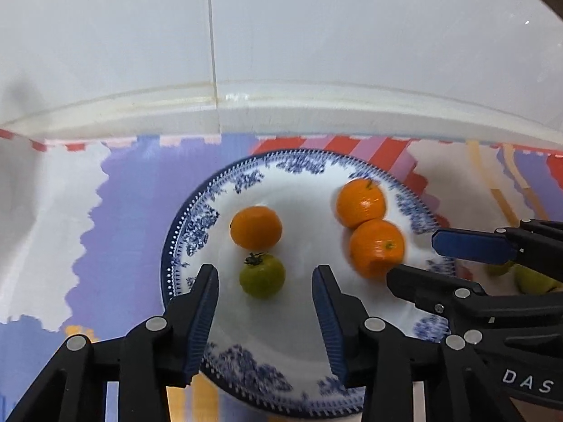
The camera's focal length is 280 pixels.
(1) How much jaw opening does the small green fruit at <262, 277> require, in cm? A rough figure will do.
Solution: 3cm.
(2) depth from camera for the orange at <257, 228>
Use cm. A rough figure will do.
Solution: 18cm.
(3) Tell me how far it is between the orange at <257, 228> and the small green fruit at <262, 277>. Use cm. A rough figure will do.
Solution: 4cm.
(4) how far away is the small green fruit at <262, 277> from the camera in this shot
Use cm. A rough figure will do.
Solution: 16cm.
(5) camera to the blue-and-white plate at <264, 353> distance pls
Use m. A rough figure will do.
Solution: 0.15m.
